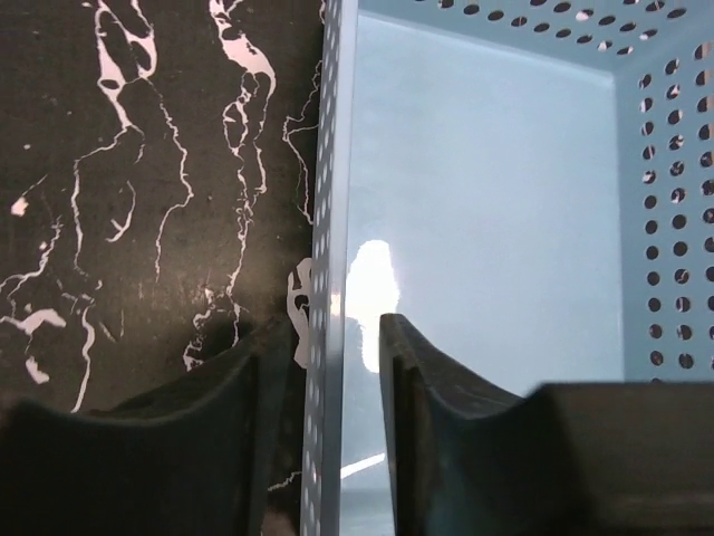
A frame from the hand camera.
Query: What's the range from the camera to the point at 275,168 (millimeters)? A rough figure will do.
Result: From the viewpoint of this photo, the point at 275,168 is 213 millimetres away.
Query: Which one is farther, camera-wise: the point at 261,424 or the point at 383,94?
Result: Comparing the point at 261,424 with the point at 383,94, the object at greater depth is the point at 383,94.
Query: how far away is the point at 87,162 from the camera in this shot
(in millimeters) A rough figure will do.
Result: The camera is separated from the point at 87,162 by 189 millimetres.
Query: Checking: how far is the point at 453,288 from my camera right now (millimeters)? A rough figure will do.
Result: Looking through the camera, the point at 453,288 is about 235 millimetres away.
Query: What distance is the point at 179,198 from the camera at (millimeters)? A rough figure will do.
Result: The distance from the camera to the point at 179,198 is 199 millimetres.
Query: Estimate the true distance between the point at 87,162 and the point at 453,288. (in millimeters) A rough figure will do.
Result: A straight line from the point at 87,162 to the point at 453,288 would be 184 millimetres long.
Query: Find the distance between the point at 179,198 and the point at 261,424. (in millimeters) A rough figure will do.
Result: The straight-line distance between the point at 179,198 and the point at 261,424 is 136 millimetres.
